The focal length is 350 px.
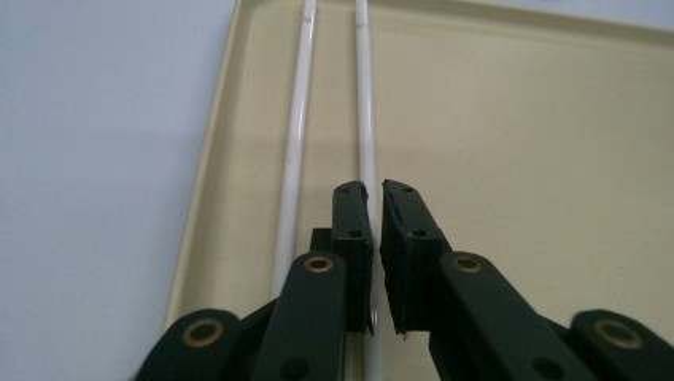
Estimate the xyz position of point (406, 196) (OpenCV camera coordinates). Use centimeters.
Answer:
(1.8, 0.1, 9.2)

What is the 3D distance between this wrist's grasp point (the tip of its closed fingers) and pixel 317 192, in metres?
0.024

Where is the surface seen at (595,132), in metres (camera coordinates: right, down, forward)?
(0.136, -0.031, 0.181)

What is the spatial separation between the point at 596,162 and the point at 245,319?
0.181m

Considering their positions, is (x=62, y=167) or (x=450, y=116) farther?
(x=450, y=116)

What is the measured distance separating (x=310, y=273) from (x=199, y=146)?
8.9 cm

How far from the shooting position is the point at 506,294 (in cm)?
6.0

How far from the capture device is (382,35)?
0.200 meters

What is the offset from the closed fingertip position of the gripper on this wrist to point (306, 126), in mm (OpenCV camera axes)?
(-23, -35, 35)

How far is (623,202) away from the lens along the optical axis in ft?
0.506

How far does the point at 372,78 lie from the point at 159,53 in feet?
0.341

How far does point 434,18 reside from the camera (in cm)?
21.9

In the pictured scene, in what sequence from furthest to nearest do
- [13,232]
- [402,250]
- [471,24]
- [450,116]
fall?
[471,24], [450,116], [13,232], [402,250]

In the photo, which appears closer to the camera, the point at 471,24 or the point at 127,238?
the point at 127,238

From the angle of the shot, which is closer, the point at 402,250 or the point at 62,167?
the point at 402,250

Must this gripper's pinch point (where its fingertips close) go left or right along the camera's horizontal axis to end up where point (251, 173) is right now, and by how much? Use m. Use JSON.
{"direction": "left", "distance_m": 0.042}

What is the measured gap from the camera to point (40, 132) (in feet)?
0.414

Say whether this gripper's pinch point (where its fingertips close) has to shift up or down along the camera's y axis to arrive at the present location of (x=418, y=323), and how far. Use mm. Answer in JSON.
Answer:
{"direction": "down", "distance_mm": 23}

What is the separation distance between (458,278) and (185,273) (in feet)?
0.234

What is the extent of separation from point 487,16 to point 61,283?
25.8 cm

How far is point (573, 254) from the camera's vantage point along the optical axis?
0.434ft

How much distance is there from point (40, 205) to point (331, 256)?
0.101 metres

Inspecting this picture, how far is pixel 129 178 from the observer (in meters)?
0.121

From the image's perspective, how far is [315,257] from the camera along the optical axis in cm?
7.2

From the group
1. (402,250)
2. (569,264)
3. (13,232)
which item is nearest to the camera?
(402,250)

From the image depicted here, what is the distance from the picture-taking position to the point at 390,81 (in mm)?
176

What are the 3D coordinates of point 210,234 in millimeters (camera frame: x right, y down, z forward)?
(-41, 14, 111)
